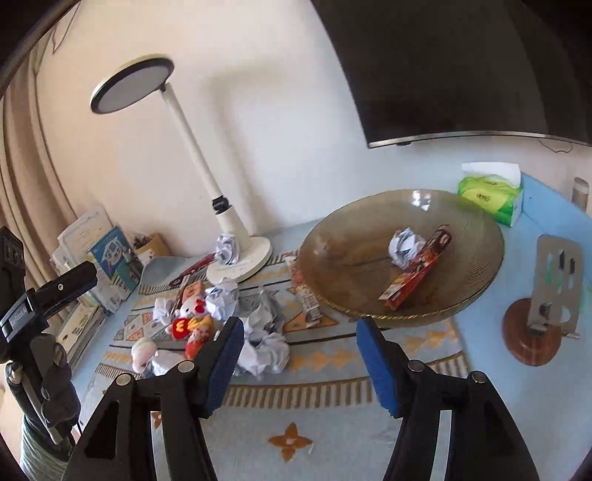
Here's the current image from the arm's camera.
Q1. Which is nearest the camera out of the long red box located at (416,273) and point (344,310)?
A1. point (344,310)

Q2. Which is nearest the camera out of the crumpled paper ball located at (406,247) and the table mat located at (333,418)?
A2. the table mat

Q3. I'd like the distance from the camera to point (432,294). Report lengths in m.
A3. around 0.251 meters

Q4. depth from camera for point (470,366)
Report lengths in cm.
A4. around 16.3 centimeters

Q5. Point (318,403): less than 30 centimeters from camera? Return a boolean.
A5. true

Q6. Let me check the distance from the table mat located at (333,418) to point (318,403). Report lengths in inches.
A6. around 0.9 inches

